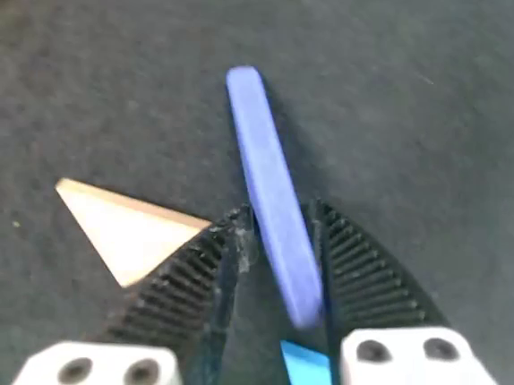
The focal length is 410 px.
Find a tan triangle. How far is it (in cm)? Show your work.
Pixel: (130, 229)
Edge pixels: (112, 272), (134, 199)
Size in the image = √((134 - 112)² + (272 - 199)²) = 76 px
Actual size ≈ 2.4 cm
Distance from the camera = focal length × actual size / size in the image = 410 × 2.4 / 76 = 12.9 cm
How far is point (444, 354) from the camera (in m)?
0.078
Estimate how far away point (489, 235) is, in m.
0.159
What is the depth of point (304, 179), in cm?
13.3
